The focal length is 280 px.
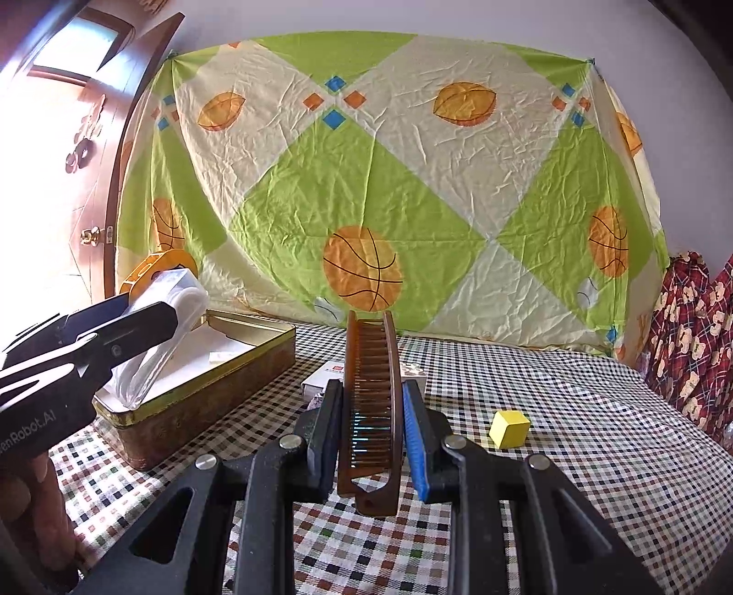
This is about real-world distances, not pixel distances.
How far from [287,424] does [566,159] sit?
68.3cm

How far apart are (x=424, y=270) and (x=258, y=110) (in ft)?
1.696

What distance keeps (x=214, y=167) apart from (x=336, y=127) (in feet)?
0.962

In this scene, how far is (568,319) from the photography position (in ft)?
1.580

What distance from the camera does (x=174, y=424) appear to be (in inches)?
6.73

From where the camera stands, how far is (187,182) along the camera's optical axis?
1.745 feet

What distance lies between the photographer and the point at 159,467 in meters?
0.144

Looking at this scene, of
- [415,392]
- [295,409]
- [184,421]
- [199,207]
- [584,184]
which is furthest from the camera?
[199,207]

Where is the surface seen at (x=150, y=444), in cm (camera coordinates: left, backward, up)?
(16.2, -14.4, -9.5)

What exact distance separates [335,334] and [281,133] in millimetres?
437

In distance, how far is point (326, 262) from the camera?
20.67 inches

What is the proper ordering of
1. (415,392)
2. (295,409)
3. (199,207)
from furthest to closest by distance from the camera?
(199,207), (295,409), (415,392)

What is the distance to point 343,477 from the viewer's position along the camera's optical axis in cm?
9.5

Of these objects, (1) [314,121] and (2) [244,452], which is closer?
(2) [244,452]

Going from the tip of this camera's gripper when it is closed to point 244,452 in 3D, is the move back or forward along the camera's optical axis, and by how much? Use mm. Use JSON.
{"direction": "forward", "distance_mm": 62}

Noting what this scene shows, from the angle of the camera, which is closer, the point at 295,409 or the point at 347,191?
the point at 295,409

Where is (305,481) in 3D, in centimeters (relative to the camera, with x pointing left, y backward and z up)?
(1.7, -6.5, -4.5)

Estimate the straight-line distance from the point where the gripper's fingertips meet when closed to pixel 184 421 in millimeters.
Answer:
169

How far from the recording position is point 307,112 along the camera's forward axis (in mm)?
467

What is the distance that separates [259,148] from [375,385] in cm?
58.7

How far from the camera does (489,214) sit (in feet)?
1.549

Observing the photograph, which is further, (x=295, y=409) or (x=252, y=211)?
(x=252, y=211)

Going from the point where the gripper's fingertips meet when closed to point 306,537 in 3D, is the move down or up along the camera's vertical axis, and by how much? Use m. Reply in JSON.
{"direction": "down", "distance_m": 0.094}

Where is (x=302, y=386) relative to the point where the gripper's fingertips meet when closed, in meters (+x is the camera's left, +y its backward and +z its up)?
(0.070, -0.146, -0.037)

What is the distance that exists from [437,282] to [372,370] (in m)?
0.416

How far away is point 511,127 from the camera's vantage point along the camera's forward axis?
0.429 m

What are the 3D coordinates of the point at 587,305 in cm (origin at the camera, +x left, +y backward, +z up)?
(-46.3, -47.0, 2.2)
